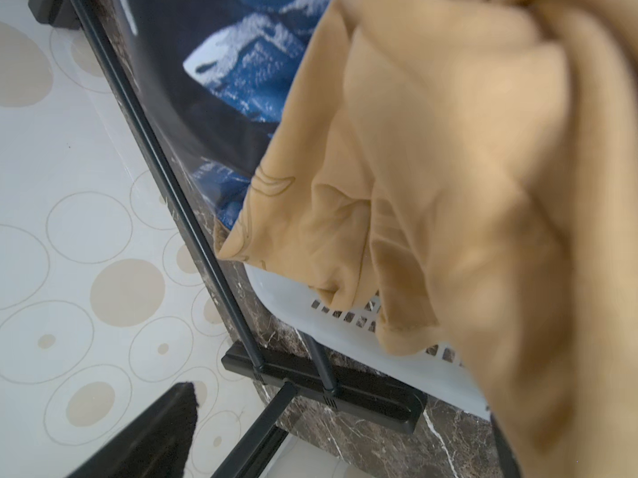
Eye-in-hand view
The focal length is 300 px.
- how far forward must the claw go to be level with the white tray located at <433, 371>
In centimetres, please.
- 6.3 centimetres
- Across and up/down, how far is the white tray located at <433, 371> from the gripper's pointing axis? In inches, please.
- Right 2.1 inches, down 2.6 inches
